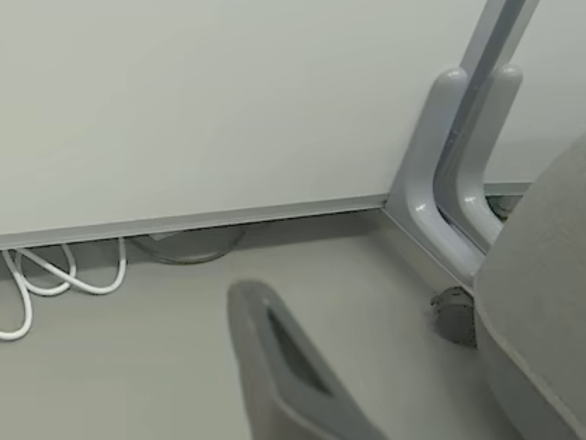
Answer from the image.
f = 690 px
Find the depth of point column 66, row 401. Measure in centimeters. Roughly 60.1 cm.
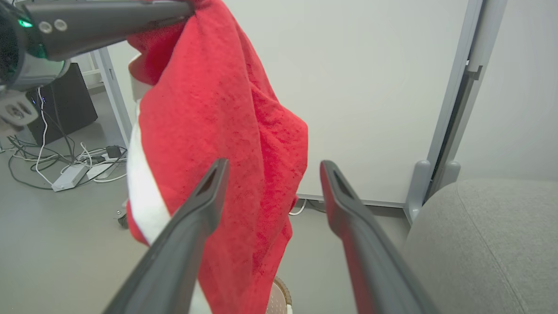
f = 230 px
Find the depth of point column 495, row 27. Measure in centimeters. Roughly 46.6 cm.
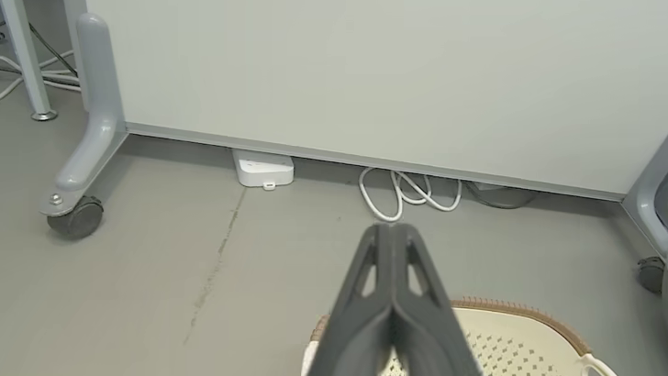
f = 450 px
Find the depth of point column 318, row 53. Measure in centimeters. Roughly 66.1 cm.
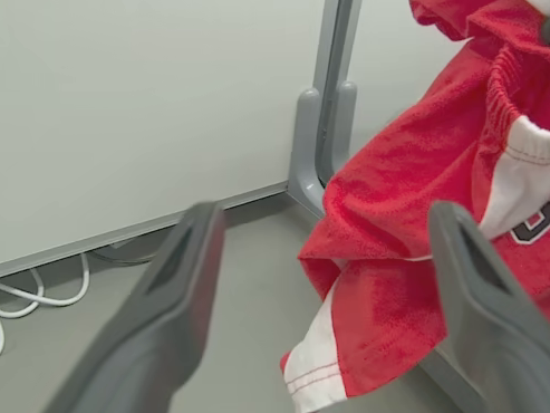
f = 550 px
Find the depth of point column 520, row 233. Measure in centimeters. Roughly 18.2 cm.
